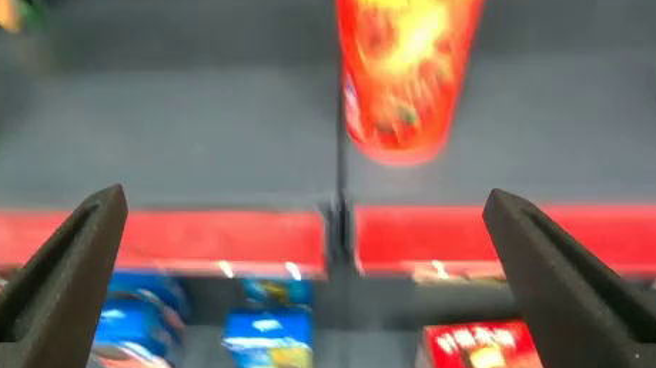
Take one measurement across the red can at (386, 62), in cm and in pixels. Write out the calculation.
True span ≈ 7.3 cm
Opposite edges: (342, 62), (467, 62)
Span in pixels = 467 − 342 = 125 px
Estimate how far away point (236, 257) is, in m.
0.320
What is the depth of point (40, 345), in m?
0.078
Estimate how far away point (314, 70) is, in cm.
38.0
